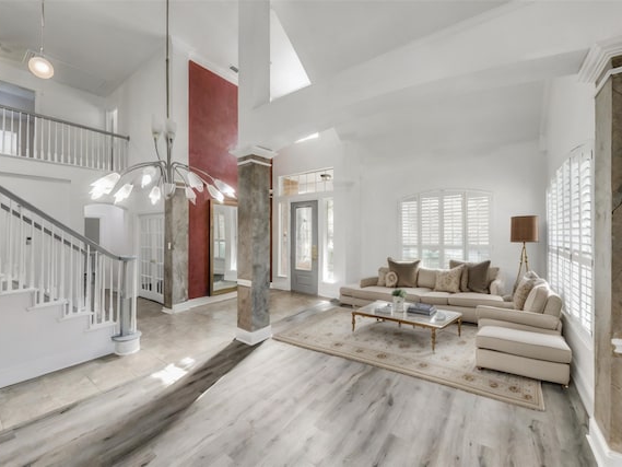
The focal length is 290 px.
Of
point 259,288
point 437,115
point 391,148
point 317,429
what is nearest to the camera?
point 317,429

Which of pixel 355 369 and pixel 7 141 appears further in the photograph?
pixel 7 141

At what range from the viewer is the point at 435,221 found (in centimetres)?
606

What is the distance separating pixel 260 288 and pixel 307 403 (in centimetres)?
172

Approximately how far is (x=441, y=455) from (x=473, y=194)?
489 cm

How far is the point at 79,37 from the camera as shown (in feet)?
17.8

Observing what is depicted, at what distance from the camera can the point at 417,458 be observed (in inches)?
76.8

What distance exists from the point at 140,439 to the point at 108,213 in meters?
8.58

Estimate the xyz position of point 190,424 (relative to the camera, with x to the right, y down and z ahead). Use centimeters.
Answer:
(-93, 147, 222)

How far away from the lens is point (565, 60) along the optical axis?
6.92ft

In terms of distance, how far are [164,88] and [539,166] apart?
6.99 m

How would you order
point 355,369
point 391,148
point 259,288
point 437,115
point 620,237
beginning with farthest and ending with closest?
point 391,148 > point 437,115 > point 259,288 > point 355,369 > point 620,237

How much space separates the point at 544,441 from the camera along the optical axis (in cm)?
214

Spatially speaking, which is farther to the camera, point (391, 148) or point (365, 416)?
point (391, 148)

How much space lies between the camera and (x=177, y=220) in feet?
17.8

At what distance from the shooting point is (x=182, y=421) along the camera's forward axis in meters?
2.26

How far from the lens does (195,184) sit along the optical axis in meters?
2.59

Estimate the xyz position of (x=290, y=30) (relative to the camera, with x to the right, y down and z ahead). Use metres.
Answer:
(-0.33, -3.13, 4.53)

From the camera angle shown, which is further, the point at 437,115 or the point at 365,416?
the point at 437,115

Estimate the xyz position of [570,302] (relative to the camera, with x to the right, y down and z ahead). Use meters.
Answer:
(2.86, 0.77, 3.40)

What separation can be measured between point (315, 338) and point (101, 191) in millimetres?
3026

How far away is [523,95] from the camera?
14.9ft

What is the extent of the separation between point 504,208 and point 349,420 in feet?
16.0
